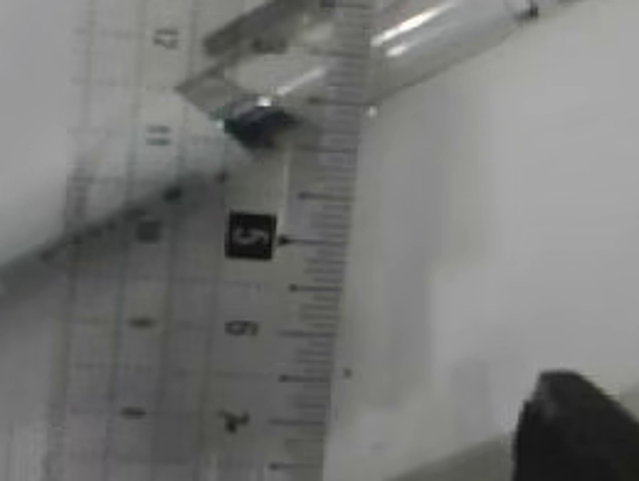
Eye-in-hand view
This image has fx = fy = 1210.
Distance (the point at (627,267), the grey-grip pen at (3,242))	7.1 cm.
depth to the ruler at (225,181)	12.7 cm.
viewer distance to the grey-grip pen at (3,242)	12.4 cm.
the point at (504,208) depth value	14.0 cm.
